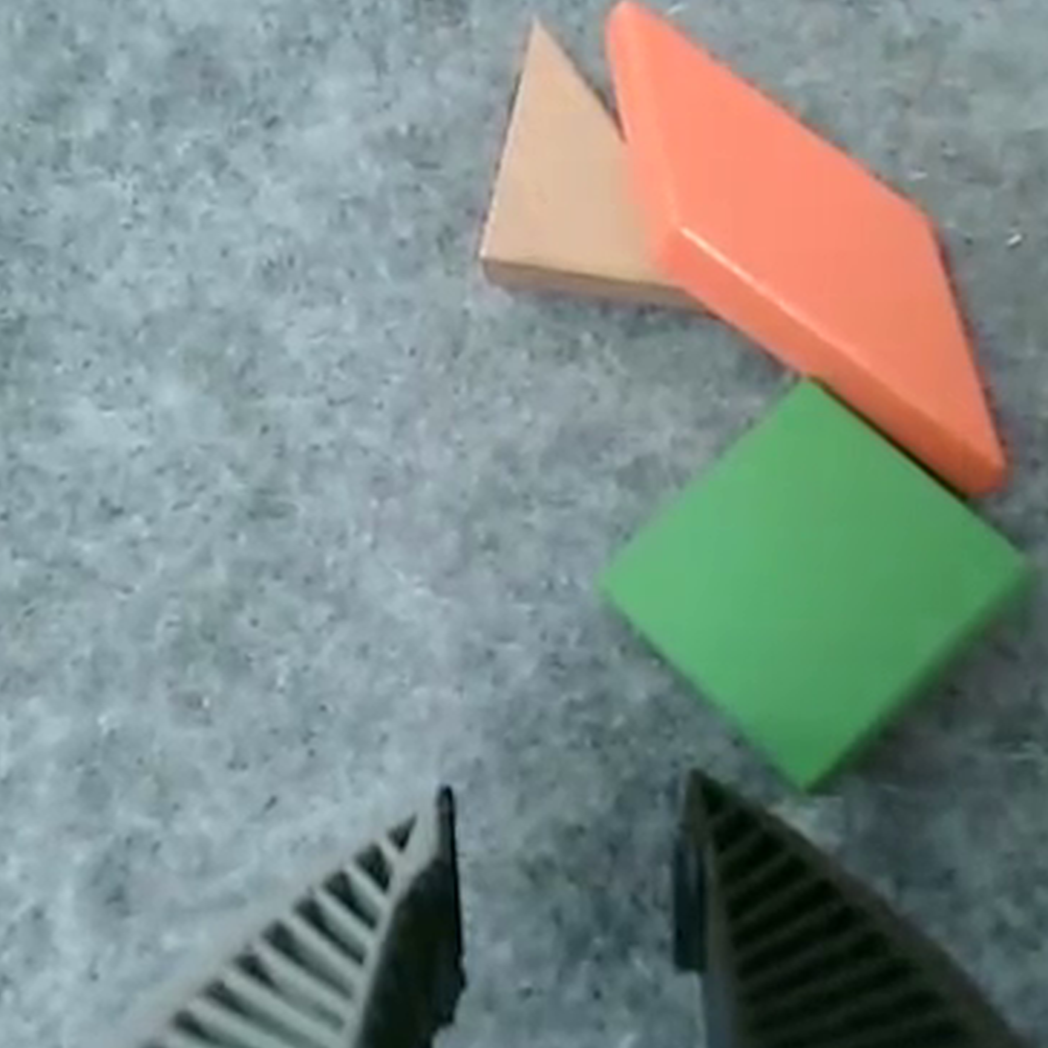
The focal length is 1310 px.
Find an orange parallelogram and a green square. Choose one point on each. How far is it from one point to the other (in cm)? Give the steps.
Orange parallelogram: pixel (801, 243), depth ≈ 14.9 cm
Green square: pixel (819, 583), depth ≈ 13.8 cm
Gap across the image ≈ 3.9 cm
Depth gap = 14.9 - 13.8 = 1.1 cm
Straight-line distance = sqrt(gap across the image^2 + depth gap^2) = sqrt(3.9^2 + 1.1^2) = 4.1 cm
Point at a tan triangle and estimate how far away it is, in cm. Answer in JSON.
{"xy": [551, 194], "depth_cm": 15.9}
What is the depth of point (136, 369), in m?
0.169
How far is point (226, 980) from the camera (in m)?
0.100
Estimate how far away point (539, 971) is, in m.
0.146
